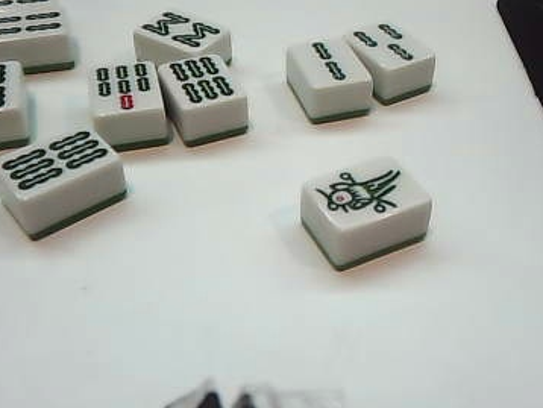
Which is nearer in depth, the point at <46, 69> or the point at <288, 264>?
[A] the point at <46, 69>
[B] the point at <288, 264>
B
Which is nearer in depth, the point at <473, 393> or the point at <164, 67>?
[A] the point at <164, 67>
[B] the point at <473, 393>
B
Which is nearer in depth, the point at <40, 334> or the point at <81, 214>?
[A] the point at <81, 214>
[B] the point at <40, 334>
B
I'd like the distance from the camera to the point at <419, 367>.
[A] 23.9 cm
[B] 11.2 cm
[C] 51.3 cm
A
how far away is the point at <164, 67> from the point at <46, 69>
[A] 7.8 cm
[B] 11.0 cm
A
how far away is the point at <288, 264> from the point at <40, 334>
[A] 4.1 cm
[B] 9.3 cm
[C] 2.7 cm
[D] 6.2 cm
B
